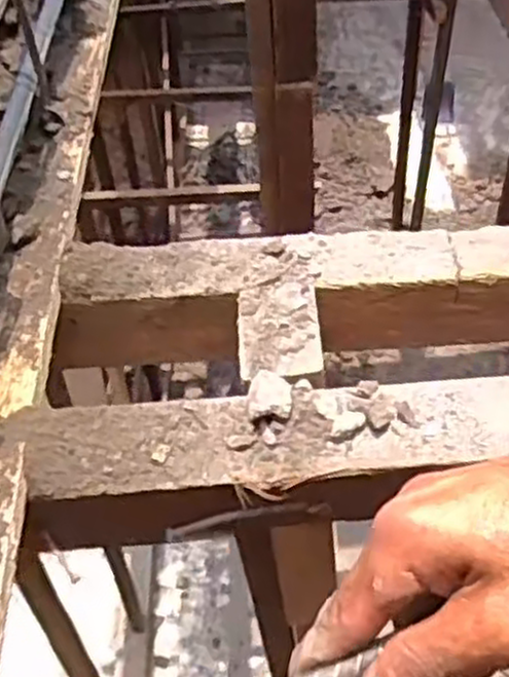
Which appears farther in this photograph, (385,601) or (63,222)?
(63,222)

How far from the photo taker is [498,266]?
48.0 cm

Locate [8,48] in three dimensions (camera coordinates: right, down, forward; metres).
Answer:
(-0.181, -0.216, 0.599)

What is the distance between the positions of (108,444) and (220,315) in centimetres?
11.8

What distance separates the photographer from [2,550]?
375 millimetres

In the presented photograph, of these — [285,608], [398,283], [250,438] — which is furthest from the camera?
[285,608]

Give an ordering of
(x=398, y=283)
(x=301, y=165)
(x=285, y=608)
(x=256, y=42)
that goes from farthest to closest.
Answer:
(x=301, y=165)
(x=256, y=42)
(x=285, y=608)
(x=398, y=283)

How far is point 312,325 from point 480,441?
11.3 centimetres

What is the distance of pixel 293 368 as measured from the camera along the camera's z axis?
43.5 centimetres

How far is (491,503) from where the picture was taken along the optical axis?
10.92 inches

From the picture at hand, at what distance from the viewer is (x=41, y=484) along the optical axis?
0.403m

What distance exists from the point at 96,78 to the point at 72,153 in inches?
3.97

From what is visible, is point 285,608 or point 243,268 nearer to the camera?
point 243,268

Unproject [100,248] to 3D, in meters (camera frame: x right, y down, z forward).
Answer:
(-0.093, -0.056, 0.495)

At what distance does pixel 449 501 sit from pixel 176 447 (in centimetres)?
16.5

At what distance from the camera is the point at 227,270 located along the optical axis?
48.6 centimetres

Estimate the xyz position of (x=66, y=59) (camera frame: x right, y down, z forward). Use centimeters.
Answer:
(-14.5, -21.9, 62.4)

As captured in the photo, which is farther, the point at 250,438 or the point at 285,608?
the point at 285,608

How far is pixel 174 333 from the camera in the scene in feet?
1.655

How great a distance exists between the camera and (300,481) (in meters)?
0.404

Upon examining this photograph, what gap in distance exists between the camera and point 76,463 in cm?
40.9

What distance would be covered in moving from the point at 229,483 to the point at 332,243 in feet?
0.566

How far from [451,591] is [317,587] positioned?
411mm
